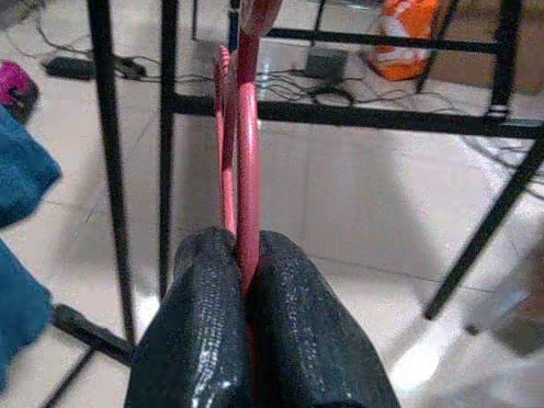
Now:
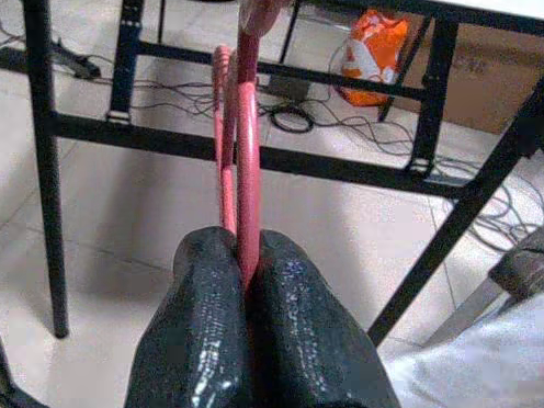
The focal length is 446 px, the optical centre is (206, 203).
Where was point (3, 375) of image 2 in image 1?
[129, 337]
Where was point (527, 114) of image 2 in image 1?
out of view
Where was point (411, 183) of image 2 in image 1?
[489, 128]
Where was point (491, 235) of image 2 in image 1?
out of view
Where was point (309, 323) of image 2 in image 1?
on the gripper
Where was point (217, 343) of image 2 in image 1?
on the gripper
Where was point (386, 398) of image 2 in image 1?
on the gripper
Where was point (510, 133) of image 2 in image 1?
out of view
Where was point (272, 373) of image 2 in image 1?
on the gripper
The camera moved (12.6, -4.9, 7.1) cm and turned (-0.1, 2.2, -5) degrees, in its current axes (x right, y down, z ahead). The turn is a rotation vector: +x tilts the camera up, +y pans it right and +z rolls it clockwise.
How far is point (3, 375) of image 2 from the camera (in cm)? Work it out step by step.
Match in image 1: (129, 337)
Lens distortion: small
With the camera's turn undone = (129, 337) rotated by (0.1, -2.2, 5) degrees = (100, 329)
Parallax in x = 100 − 3 = 97 px
Pixels from centre = 100 − 206 = -106 px
Depth = (focal length × move right − pixels from centre × move ahead) / parallax = (446 × 12.6 − (-106) × 7.1) / 97 = (5619.6 − (-752.6)) / 97 = 6372.2 / 97 = 65.7 cm
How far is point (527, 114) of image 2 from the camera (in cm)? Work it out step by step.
Match in image 1: out of view, so can't triangulate
Depth ≈ 53.4 cm
